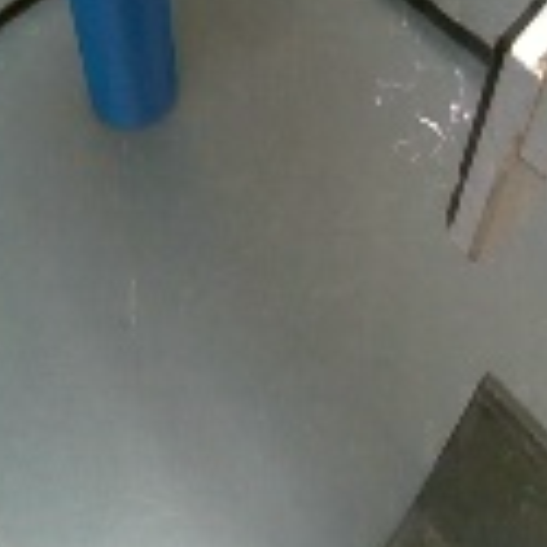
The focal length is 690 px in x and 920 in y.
(1) Compare the depth of the surface at (x=168, y=479) and the surface at (x=137, y=247); which is closer to the camera?
Solution: The surface at (x=168, y=479) and the surface at (x=137, y=247) differ in depth, and the closer of them is the surface at (x=168, y=479).
(2) Compare the depth of the surface at (x=2, y=391) and the surface at (x=334, y=181); which is closer to the camera?
Solution: The surface at (x=2, y=391) and the surface at (x=334, y=181) differ in depth, and the closer of them is the surface at (x=2, y=391).
(3) How far from the camera would you say the surface at (x=155, y=361) is?
Solution: The depth of the surface at (x=155, y=361) is 25.6 centimeters.
(4) The surface at (x=387, y=304) from the surface at (x=155, y=361), distance?
Solution: The vector from the surface at (x=387, y=304) to the surface at (x=155, y=361) has a length of 8.9 centimeters.
(5) Report the depth value at the surface at (x=387, y=304).
Solution: The surface at (x=387, y=304) sits 26.5 centimeters from the camera.
(6) Can you estimate how far the surface at (x=129, y=45) is from the surface at (x=137, y=247)?
Solution: Between the surface at (x=137, y=247) and the surface at (x=129, y=45), the distance is 6.1 centimeters.
